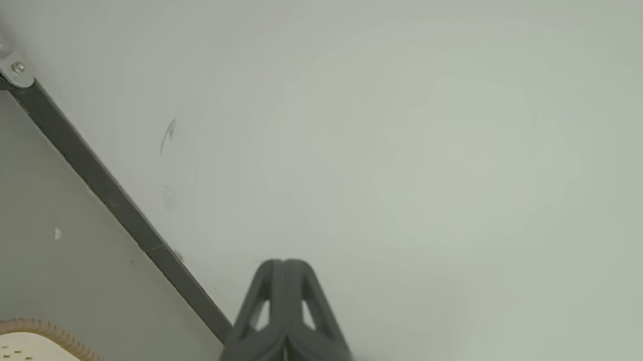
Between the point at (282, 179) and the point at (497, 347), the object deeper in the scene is the point at (497, 347).
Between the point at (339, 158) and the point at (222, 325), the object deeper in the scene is the point at (222, 325).
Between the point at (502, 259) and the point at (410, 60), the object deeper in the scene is the point at (502, 259).
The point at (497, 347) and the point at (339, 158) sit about 0.439 m from each other.
